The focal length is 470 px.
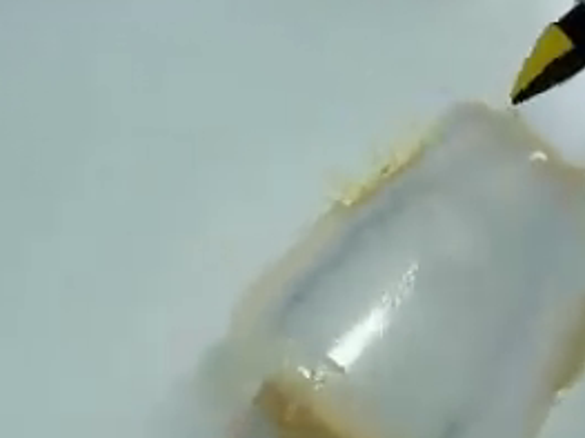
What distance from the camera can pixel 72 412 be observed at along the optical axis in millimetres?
174

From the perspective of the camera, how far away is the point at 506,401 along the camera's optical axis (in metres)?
0.22

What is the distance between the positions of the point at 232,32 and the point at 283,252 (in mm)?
179

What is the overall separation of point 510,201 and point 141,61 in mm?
265

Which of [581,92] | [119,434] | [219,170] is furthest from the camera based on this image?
[581,92]

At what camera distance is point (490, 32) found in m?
0.42

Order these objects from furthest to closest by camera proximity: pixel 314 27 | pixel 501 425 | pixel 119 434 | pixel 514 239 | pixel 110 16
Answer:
pixel 314 27 > pixel 110 16 > pixel 514 239 > pixel 501 425 > pixel 119 434

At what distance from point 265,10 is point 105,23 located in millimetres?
124

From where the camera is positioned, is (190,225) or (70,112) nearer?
(190,225)

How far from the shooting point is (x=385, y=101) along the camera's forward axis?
0.32m

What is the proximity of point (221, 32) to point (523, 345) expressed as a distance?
0.948 ft

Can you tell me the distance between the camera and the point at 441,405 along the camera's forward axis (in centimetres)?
21.0

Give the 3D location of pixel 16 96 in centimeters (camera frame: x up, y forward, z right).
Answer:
(7.8, 25.4, -17.7)

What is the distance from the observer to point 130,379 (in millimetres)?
188

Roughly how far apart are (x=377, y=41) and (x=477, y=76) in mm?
91

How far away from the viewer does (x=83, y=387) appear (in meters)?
0.18

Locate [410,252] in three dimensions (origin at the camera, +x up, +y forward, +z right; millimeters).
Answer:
(-18, 253, 64)

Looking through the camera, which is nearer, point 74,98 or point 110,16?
point 74,98

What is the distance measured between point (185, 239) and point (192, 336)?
5.0 centimetres

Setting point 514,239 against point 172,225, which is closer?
point 172,225

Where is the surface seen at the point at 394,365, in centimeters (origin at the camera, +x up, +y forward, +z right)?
(-7.1, 21.6, 4.8)

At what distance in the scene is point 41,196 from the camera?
8.79 inches

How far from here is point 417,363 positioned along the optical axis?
0.718ft
